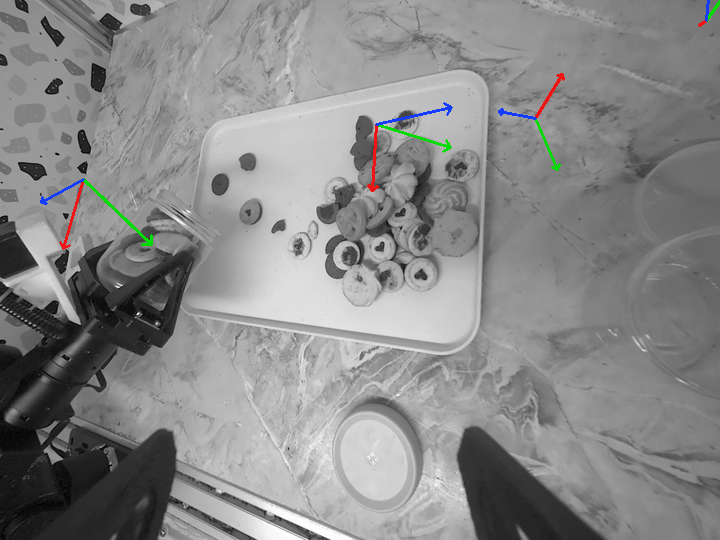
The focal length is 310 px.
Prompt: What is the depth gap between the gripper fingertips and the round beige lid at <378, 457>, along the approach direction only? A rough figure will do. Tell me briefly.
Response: About 0.12m, forward only.

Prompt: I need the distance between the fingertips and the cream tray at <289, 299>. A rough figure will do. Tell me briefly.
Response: I estimate 0.28m.

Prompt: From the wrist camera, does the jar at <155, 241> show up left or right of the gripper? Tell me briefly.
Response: I'd say left.

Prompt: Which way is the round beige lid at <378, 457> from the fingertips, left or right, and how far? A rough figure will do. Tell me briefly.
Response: Probably 0.05m right.

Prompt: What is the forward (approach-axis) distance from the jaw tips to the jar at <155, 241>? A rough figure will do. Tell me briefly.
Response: 0.22m from the fingertips.

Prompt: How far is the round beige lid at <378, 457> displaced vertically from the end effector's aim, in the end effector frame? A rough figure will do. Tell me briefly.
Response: Should be 0.18m down.

